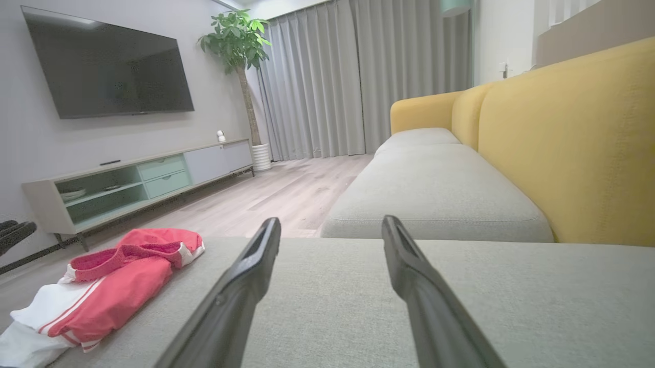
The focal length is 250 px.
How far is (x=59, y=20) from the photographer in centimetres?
165.2

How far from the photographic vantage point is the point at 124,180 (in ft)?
6.435

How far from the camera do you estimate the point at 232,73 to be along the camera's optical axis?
3469 millimetres

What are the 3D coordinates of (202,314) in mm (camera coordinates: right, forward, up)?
(-33, 65, -29)

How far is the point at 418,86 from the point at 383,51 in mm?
660

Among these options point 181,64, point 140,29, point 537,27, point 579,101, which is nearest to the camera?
point 579,101

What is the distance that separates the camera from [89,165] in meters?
1.938

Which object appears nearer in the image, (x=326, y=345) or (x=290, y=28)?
(x=326, y=345)

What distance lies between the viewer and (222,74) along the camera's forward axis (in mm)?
3298

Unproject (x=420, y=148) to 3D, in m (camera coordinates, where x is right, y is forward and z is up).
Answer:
(0.534, 1.452, 0.323)

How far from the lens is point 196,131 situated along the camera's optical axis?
9.600 ft

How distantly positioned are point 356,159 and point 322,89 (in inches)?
49.30

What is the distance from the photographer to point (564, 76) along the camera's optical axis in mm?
584

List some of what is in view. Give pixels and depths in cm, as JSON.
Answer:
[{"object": "wall-mounted TV", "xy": [108, 71], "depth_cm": 197.6}, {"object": "low cabinet", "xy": [138, 184], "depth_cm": 197.5}]

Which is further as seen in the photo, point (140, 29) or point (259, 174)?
point (259, 174)

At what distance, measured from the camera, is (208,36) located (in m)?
2.953

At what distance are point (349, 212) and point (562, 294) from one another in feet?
1.610

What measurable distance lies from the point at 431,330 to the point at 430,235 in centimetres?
59.0
